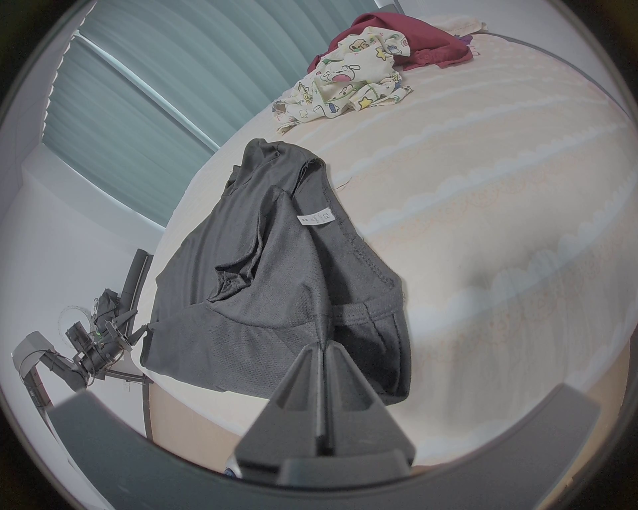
[INFO] measured depth of point (442, 223): 9.9 cm
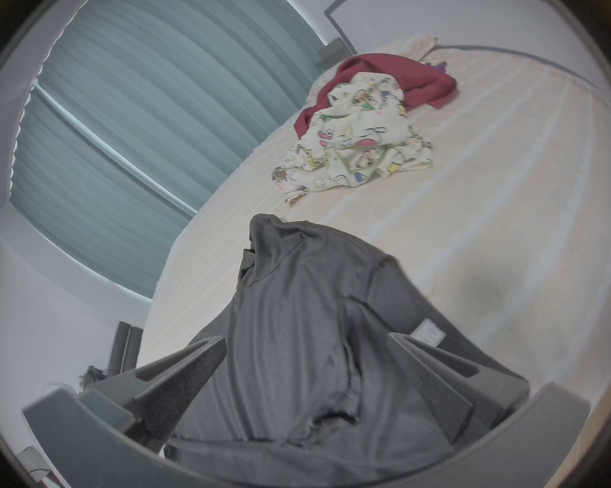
[INFO] measured depth of point (454, 341): 10.4 cm
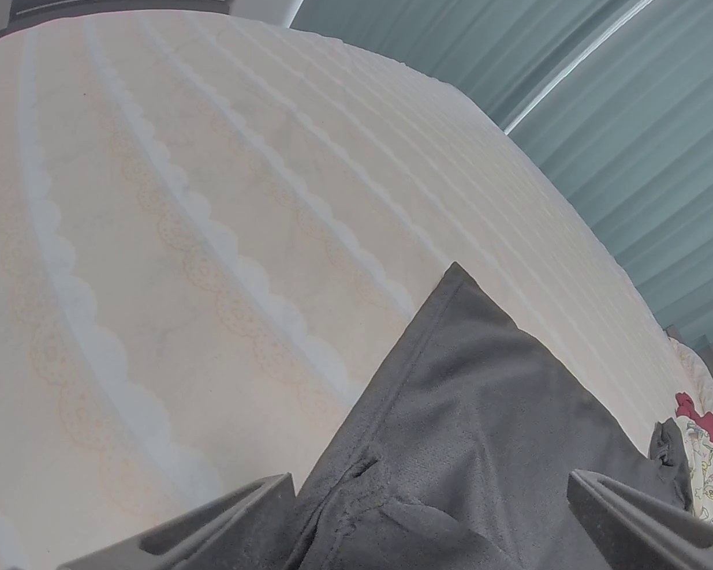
[INFO] measured depth of point (235, 296): 14.8 cm
